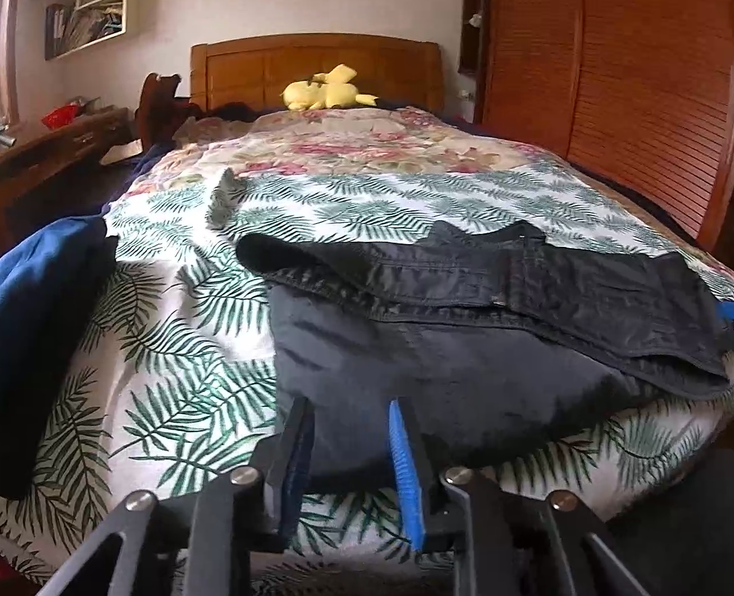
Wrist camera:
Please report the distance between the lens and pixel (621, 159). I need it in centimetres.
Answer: approx. 88.4 cm
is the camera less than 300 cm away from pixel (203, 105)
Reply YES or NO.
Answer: YES
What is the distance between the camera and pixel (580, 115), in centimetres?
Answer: approx. 102.0 cm
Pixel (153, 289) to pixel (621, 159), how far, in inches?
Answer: approx. 51.4 in
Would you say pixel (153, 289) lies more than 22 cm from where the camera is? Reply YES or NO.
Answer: YES
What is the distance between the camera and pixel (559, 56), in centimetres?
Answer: approx. 101.5 cm
